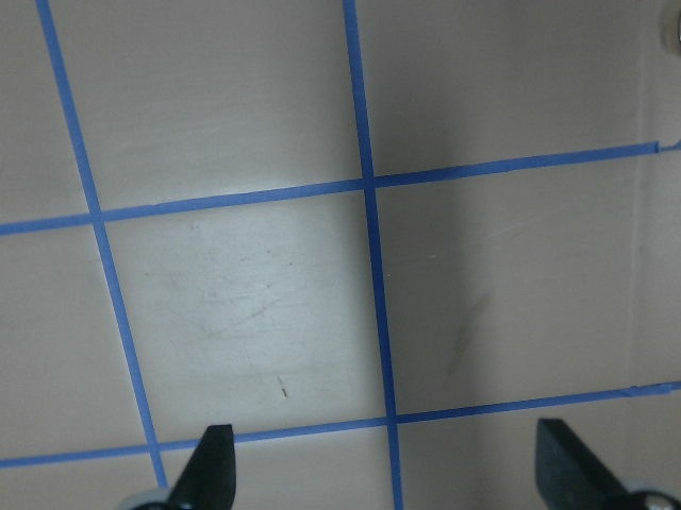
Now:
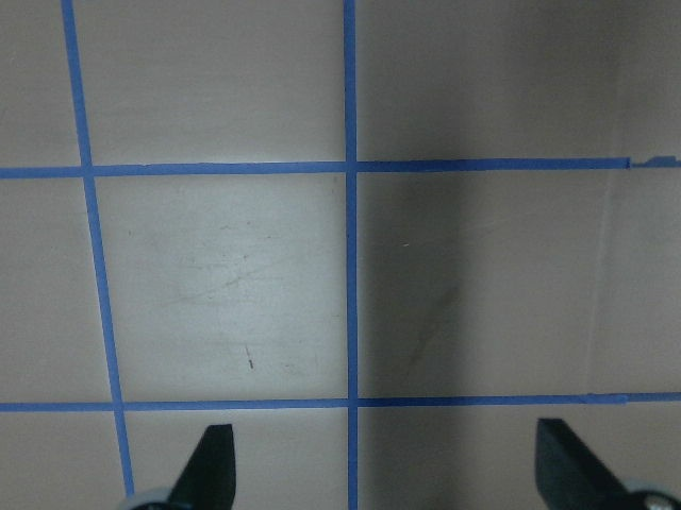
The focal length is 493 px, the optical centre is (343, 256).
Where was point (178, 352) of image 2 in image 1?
[209, 388]
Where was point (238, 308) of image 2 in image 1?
[266, 338]
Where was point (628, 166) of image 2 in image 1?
[657, 150]
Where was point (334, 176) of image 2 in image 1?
[352, 195]
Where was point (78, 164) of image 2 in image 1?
[86, 211]
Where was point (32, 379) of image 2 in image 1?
[65, 431]
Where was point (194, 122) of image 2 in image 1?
[201, 155]
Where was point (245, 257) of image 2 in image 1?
[268, 287]
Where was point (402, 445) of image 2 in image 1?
[446, 457]
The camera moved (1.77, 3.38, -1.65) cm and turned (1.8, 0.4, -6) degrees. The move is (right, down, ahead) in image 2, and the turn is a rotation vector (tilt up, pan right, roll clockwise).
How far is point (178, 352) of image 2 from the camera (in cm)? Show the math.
In image 1: (209, 388)
Lens distortion: small
Without the rotation = (209, 388) rotated by (-1.8, -0.4, 6) degrees = (190, 390)
Shift in y = 390 - 352 = 38 px
Pixels from centre = 390 - 256 = 134 px
Depth = (focal length * move down - pixels from centre * move ahead) / shift = (493 * 3.38 - 134 * (-1.65)) / 38 = (1666.34 - (-221.1)) / 38 = 1887.44 / 38 = 49.7 cm
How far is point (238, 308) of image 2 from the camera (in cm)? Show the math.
In image 1: (266, 338)
Lens distortion: small
Without the rotation = (266, 338) rotated by (-1.8, -0.4, 6) degrees = (253, 345)
Shift in y = 345 - 308 = 37 px
Pixels from centre = 345 - 256 = 89 px
Depth = (focal length * move down - pixels from centre * move ahead) / shift = (493 * 3.38 - 89 * (-1.65)) / 37 = (1666.34 - (-146.85)) / 37 = 1813.19 / 37 = 49.0 cm
